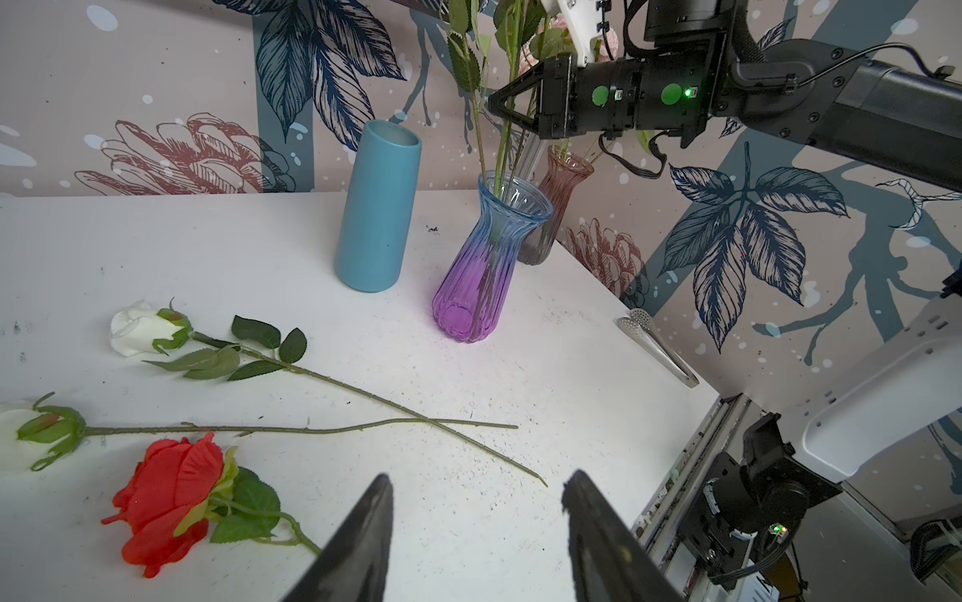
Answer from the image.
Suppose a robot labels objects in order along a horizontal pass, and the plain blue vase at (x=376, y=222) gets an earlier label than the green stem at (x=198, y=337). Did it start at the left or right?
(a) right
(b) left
a
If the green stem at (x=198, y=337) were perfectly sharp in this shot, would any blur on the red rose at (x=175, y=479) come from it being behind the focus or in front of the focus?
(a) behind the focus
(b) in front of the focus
b
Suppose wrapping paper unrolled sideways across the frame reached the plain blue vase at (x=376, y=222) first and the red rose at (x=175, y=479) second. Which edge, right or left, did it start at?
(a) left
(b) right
b
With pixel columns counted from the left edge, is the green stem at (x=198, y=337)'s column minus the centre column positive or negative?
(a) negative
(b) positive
a
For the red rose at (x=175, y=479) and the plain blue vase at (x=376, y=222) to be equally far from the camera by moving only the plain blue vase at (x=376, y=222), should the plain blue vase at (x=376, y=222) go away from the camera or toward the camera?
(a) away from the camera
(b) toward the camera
b
